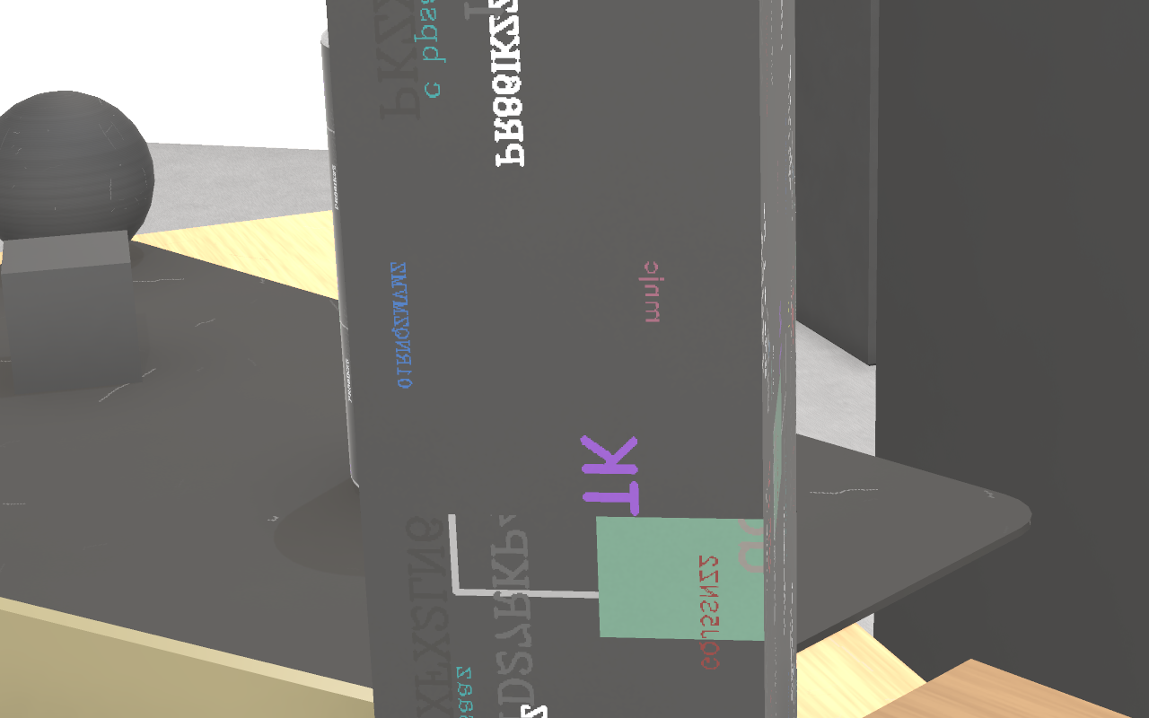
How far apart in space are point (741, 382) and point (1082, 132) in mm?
607

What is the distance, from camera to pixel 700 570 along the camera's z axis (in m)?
0.334

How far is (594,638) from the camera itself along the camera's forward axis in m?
0.340

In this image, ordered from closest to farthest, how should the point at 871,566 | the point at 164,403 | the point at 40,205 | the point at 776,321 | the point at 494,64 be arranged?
the point at 494,64, the point at 776,321, the point at 871,566, the point at 164,403, the point at 40,205

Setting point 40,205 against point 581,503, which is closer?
point 581,503

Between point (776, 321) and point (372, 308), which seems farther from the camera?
point (776, 321)

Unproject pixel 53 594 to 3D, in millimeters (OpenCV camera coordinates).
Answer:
(-135, 61, 599)

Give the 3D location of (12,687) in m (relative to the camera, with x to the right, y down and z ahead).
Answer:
(-0.116, 0.068, 0.478)

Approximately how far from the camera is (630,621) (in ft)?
1.110

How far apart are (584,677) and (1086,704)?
11.8 centimetres

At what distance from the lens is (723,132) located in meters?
0.313

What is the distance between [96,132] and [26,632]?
0.416m

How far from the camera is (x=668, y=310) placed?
32.2 cm

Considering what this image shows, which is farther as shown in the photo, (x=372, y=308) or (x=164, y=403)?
(x=164, y=403)

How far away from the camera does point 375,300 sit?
32.7 centimetres

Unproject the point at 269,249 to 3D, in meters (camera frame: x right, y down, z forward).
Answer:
(-0.120, -0.043, 0.911)

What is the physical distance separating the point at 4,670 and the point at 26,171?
402 mm

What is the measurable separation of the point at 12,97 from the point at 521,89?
4171 millimetres

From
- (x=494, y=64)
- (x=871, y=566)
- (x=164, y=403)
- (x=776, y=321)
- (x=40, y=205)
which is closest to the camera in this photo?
(x=494, y=64)

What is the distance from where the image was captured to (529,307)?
0.325 meters

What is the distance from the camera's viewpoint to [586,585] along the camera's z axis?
0.337m

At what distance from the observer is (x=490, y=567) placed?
338 mm

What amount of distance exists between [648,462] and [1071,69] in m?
0.611
